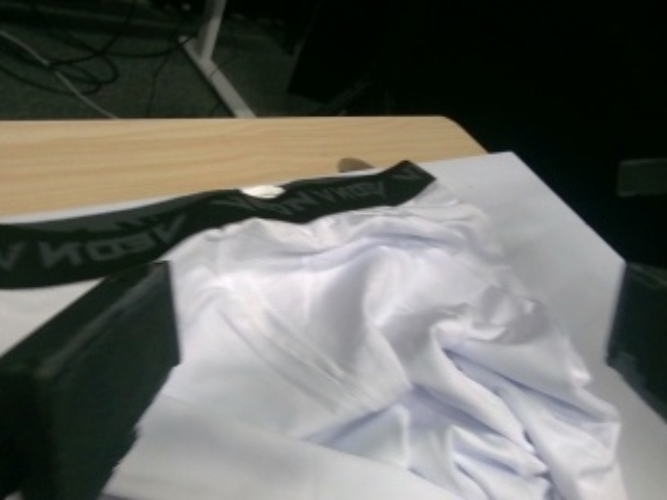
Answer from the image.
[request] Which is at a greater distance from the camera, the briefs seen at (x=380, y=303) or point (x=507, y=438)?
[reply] briefs seen at (x=380, y=303)
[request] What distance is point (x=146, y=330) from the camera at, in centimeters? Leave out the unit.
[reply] 7.6
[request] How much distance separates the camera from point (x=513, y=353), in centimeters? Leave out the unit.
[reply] 24.8
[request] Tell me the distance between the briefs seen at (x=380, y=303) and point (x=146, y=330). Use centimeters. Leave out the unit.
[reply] 21.9
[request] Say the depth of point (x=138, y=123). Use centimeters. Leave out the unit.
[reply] 33.5
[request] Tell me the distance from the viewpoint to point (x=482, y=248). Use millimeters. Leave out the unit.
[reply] 375
